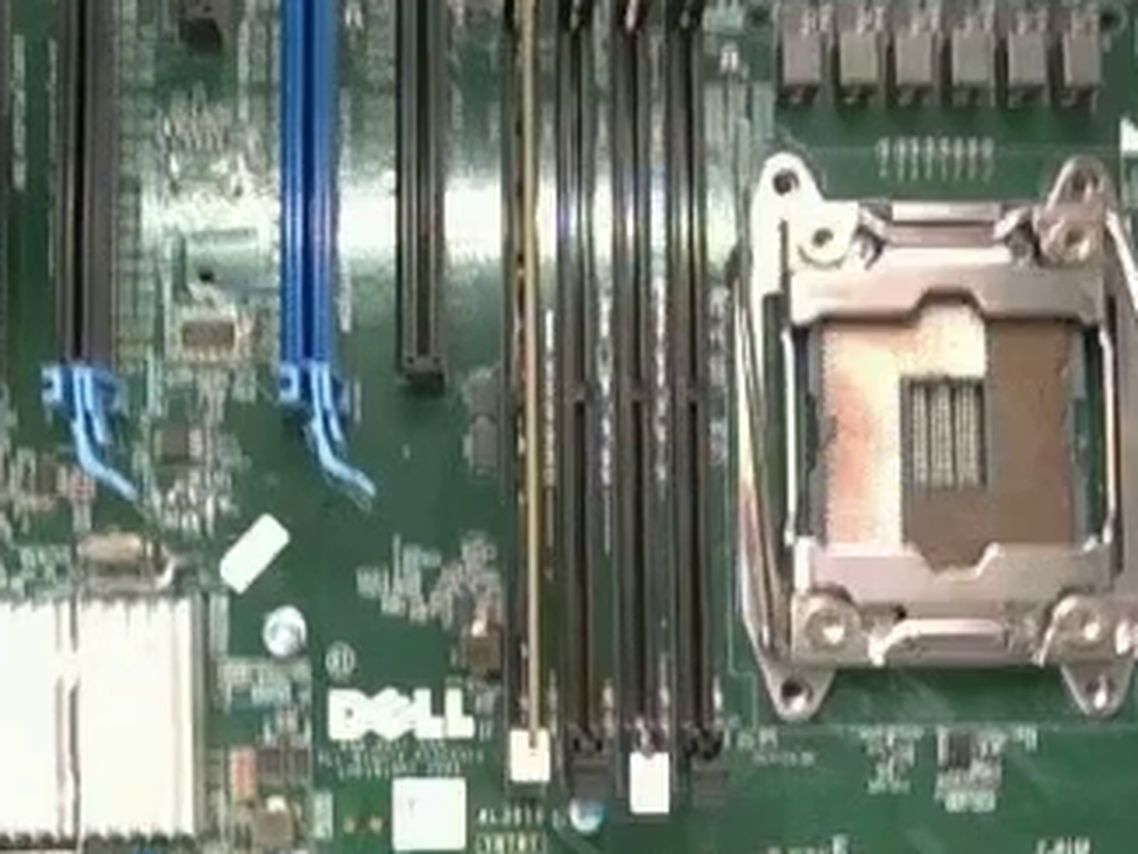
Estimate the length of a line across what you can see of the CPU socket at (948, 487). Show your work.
Real span ≈ 8.4 cm
Endpoints: (945, 206), (950, 668)
Apparent span = √((950 − 945)² + (668 − 206)²) = 462 px
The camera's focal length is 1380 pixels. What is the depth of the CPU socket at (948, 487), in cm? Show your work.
Depth = focal length × real span ÷ apparent span = 1380 × 8.4 ÷ 462 = 25.1 cm
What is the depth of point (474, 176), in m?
0.25
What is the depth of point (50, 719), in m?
0.24
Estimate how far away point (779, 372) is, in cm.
25.3
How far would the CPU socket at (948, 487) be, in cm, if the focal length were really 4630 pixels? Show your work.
Depth = focal length × real span ÷ apparent span = 4630 × 8.4 ÷ 462 = 84.2 cm
